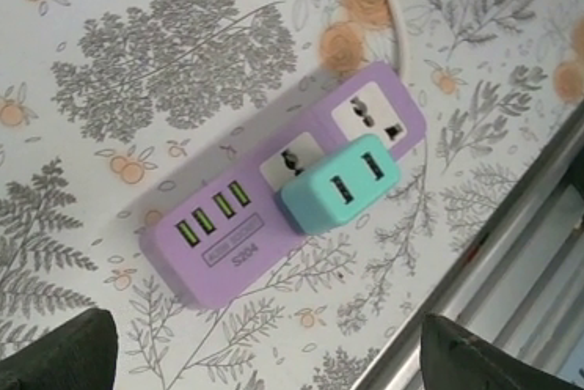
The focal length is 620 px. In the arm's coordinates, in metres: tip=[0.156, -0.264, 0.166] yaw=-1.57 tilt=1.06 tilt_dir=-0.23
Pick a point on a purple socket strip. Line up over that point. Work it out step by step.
Purple socket strip: at (267, 205)
Where the gripper would land: (144, 329)
Gap right in the image: about 0.050 m
Gap up in the image: about 0.058 m
Image right, in the arm's axes = (cos(yaw), sin(yaw)) = (cos(-1.57), sin(-1.57)) = (0.001, -1.000)
Image up, in the arm's axes = (-sin(yaw), cos(yaw)) = (1.000, 0.001)
Move = gap right * image right + gap up * image up = 0.050 * (0.001, -1.000) + 0.058 * (1.000, 0.001) = (0.058, -0.050) m
Goal = tip + move = (0.156, -0.264) + (0.058, -0.050) = (0.214, -0.314) m
Distance to move = sqrt(0.058^2 + (-0.050)^2) = 0.077 m
Lined up already (within 0.02 m)? 0.077 >= 0.02, so no
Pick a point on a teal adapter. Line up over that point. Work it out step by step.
Teal adapter: at (336, 183)
Where the gripper would land: (144, 329)
Gap right in the image: about 0.064 m
Gap up in the image: about 0.060 m
Image right, in the arm's axes = (cos(yaw), sin(yaw)) = (cos(-1.57), sin(-1.57)) = (0.001, -1.000)
Image up, in the arm's axes = (-sin(yaw), cos(yaw)) = (1.000, 0.001)
Move = gap right * image right + gap up * image up = 0.064 * (0.001, -1.000) + 0.060 * (1.000, 0.001) = (0.060, -0.064) m
Goal = tip + move = (0.156, -0.264) + (0.060, -0.064) = (0.216, -0.328) m
Distance to move = sqrt(0.060^2 + (-0.064)^2) = 0.088 m
Lined up already (within 0.02 m)? 0.088 >= 0.02, so no
